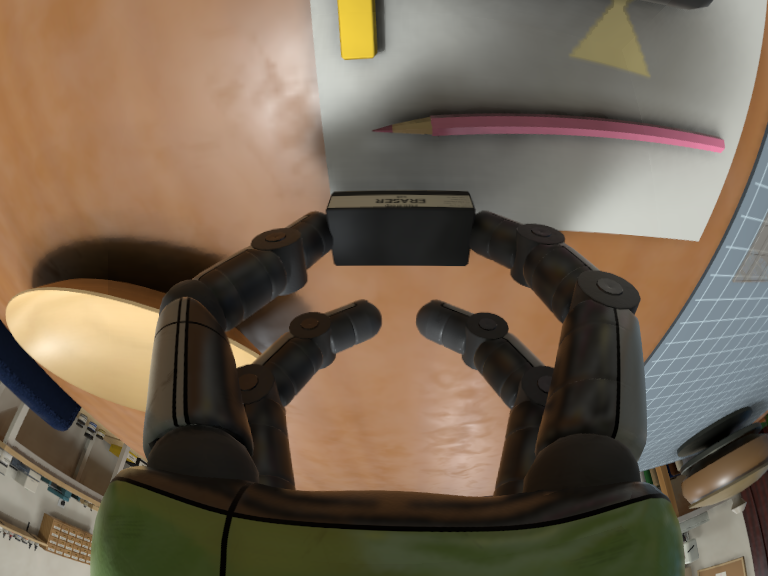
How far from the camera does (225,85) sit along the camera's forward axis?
12.3 centimetres

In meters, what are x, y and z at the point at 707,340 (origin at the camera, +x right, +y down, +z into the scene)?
(0.298, 0.048, 0.225)

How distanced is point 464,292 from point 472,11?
0.146m

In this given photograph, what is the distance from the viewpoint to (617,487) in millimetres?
31

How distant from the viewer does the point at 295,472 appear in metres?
0.457

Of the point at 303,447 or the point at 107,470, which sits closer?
the point at 303,447

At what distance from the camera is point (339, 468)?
426 millimetres

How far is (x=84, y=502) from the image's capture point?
1.662 meters

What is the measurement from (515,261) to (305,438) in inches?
13.07

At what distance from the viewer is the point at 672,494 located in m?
1.240

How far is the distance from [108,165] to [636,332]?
236 mm

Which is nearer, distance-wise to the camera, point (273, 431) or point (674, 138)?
point (273, 431)

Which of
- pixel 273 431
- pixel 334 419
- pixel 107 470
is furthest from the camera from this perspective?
pixel 107 470

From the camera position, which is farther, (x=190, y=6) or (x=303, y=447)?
(x=303, y=447)

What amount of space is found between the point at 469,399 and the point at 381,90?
24.8 centimetres

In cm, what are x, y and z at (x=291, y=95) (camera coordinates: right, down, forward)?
(-3.8, -8.0, 12.8)

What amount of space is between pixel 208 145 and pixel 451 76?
112 mm

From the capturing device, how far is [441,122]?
0.121m

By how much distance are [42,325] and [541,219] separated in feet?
1.327

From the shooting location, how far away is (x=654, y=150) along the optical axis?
12.2cm

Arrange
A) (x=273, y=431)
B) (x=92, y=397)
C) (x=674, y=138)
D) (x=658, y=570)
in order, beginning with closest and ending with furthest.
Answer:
(x=658, y=570) < (x=273, y=431) < (x=674, y=138) < (x=92, y=397)

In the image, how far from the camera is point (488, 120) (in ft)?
0.391

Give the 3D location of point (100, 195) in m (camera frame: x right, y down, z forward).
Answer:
(-0.170, -0.055, 0.158)
